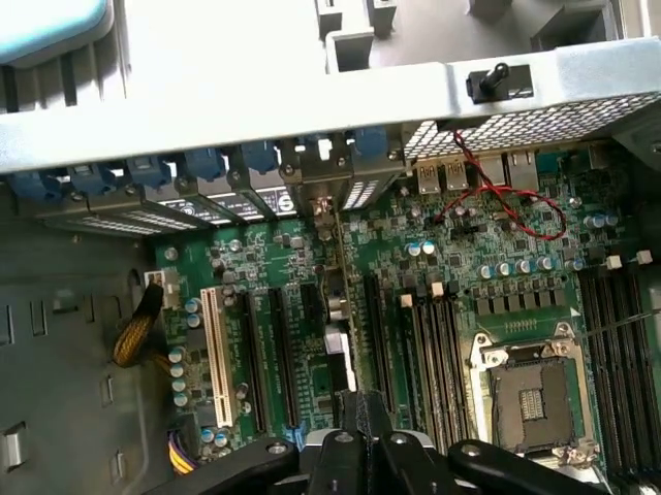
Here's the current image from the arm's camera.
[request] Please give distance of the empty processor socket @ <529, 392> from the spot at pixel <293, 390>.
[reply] about 0.155 m
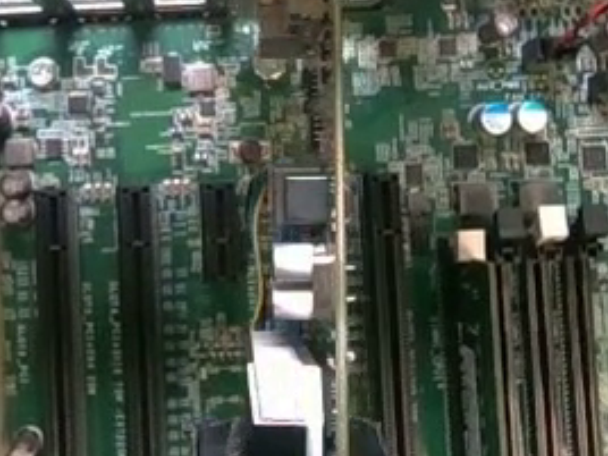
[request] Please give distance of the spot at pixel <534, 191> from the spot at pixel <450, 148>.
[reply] about 0.023 m
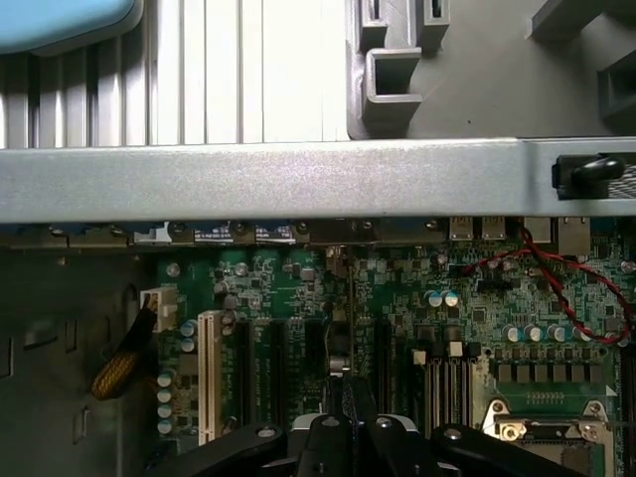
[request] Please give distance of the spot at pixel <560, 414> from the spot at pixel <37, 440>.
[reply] about 0.266 m
